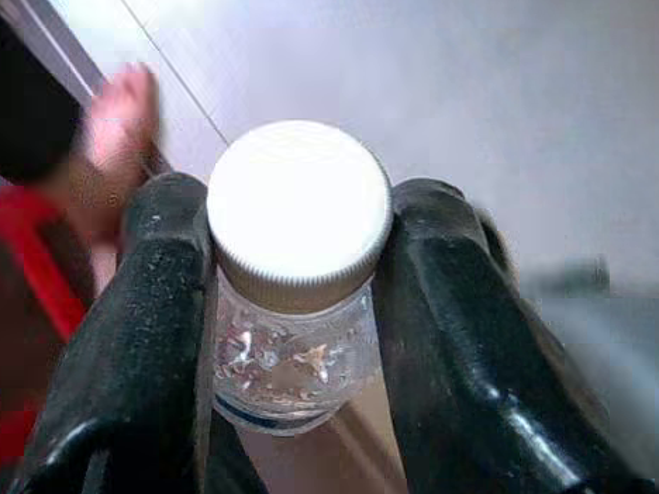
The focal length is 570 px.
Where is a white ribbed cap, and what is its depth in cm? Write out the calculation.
Location: (300, 217)
Endpoints: (299, 121), (299, 313)
Span in pixels = 313 - 121 = 192 px
Real span ~ 3.0 cm
Distance from the camera = focal length * real span / span in pixels = 570 * 3.0 / 192 = 8.9 cm
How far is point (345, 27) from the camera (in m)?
0.719
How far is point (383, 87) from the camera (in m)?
0.700
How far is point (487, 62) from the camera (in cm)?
67.1
